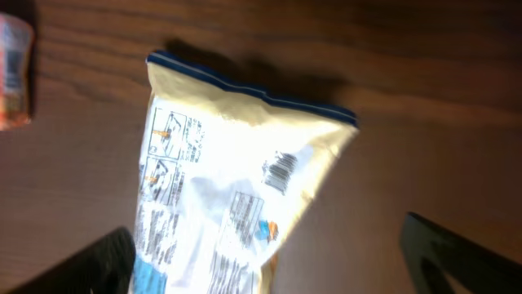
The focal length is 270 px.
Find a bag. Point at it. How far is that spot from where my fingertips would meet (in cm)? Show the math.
Where the fingertips would meet: at (258, 243), depth ≈ 9.5 cm
Bag: at (220, 188), depth ≈ 17.4 cm
Forward = object depth - fingertip depth = 17.4 - 9.5 = 7.9 cm
Right of the fingertips ≈ -2.5 cm
Down from the fingertips ≈ -0.7 cm
Total distance = √(forward² + right² + down²) = √(7.9² + (-2.5)² + (-0.7)²) = 8.3 cm
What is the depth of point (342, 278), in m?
0.226
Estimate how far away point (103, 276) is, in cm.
7.9
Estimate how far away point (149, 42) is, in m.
0.183
